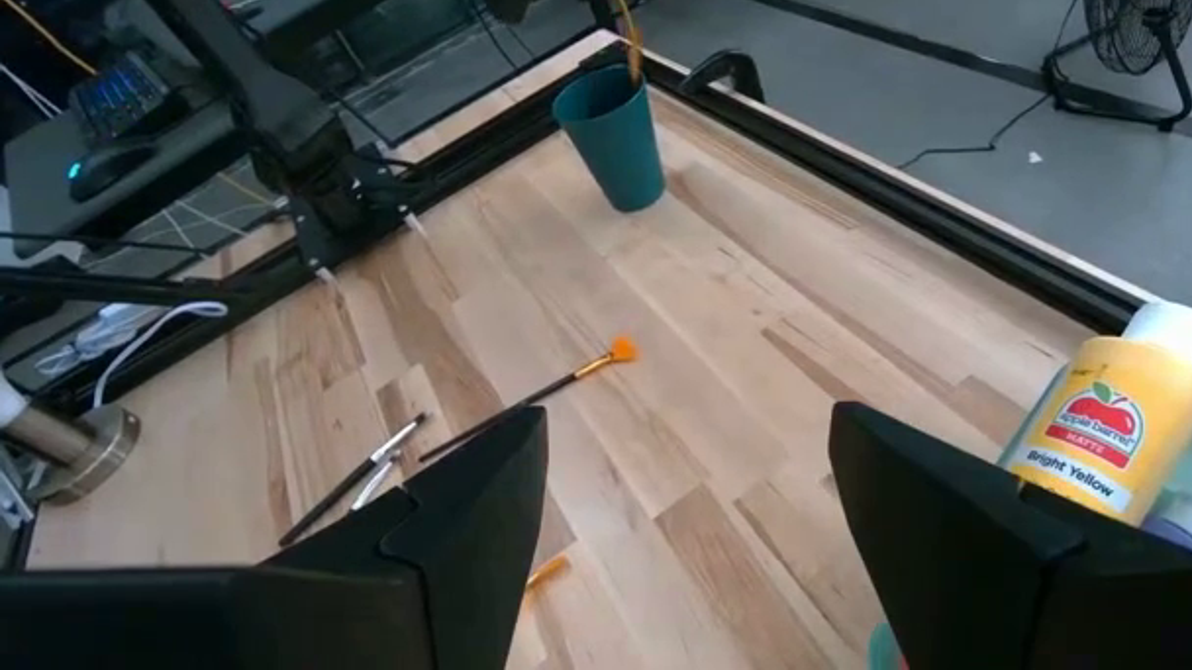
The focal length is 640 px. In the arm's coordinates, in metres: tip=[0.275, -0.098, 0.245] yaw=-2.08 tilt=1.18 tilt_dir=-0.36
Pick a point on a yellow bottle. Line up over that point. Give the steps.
Yellow bottle: pixel (1122, 412)
Spot straight below the gripper: below the image
Gap right in the image ≈ 0.131 m
Gap up in the image ≈ 0.085 m
Image right, in the arm's axes = (cos(yaw), sin(yaw)) = (cos(-2.08), sin(-2.08)) = (-0.487, -0.873)
Image up, in the arm's axes = (-sin(yaw), cos(yaw)) = (0.873, -0.487)
Move = gap right × image right + gap up × image up = 0.131 × (-0.487, -0.873) + 0.085 × (0.873, -0.487) = (0.010, -0.156) m
Target = tip + move = (0.275, -0.098) + (0.010, -0.156) = (0.285, -0.254) m
Length of the move = √(0.010² + (-0.156)²) = 0.156 m
Lined up before moving (within 0.02 m)? 0.156 ≥ 0.02, so no
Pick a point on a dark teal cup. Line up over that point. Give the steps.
Dark teal cup: pixel (608, 140)
Spot straight below the gripper: below the image
Gap right in the image ≈ -0.092 m
Gap up in the image ≈ 0.408 m
Image right, in the arm's axes = (cos(yaw), sin(yaw)) = (cos(-2.08), sin(-2.08)) = (-0.487, -0.873)
Image up, in the arm's axes = (-sin(yaw), cos(yaw)) = (0.873, -0.487)
Move = gap right × image right + gap up × image up = -0.092 × (-0.487, -0.873) + 0.408 × (0.873, -0.487) = (0.401, -0.118) m
Target = tip + move = (0.275, -0.098) + (0.401, -0.118) = (0.676, -0.216) m
Length of the move = √(0.401² + (-0.118)²) = 0.418 m
Lined up before moving (within 0.02 m)? 0.418 ≥ 0.02, so no
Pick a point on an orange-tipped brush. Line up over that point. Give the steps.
Orange-tipped brush: pixel (620, 353)
Spot straight below the gripper: below the image
Gap right in the image ≈ -0.112 m
Gap up in the image ≈ 0.254 m
Image right, in the arm's axes = (cos(yaw), sin(yaw)) = (cos(-2.08), sin(-2.08)) = (-0.487, -0.873)
Image up, in the arm's axes = (-sin(yaw), cos(yaw)) = (0.873, -0.487)
Move = gap right × image right + gap up × image up = -0.112 × (-0.487, -0.873) + 0.254 × (0.873, -0.487) = (0.276, -0.026) m
Target = tip + move = (0.275, -0.098) + (0.276, -0.026) = (0.551, -0.124) m
Length of the move = √(0.276² + (-0.026)²) = 0.277 m
Lined up before moving (within 0.02 m)? 0.277 ≥ 0.02, so no
